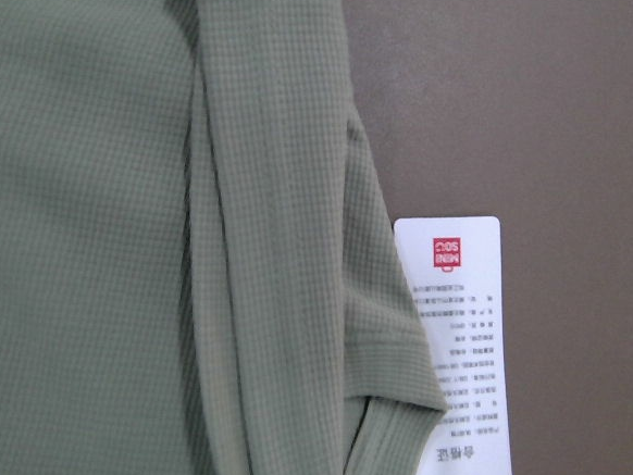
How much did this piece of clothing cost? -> I can't tell from the photo.
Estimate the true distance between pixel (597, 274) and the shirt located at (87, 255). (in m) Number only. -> 0.179
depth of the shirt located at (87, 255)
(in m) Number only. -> 0.148
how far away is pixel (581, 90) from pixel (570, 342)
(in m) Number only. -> 0.096
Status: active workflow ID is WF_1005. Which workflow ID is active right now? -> WF_1005
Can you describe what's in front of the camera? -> A green garment with a fine grid-like texture lies folded on a plain brownish surface. A white tag with a red logo and small printed text sticks out from beneath it, appearing upside down.
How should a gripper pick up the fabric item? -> Pinch a thick fold gently and lift slowly, taking care not to tug on the tag.
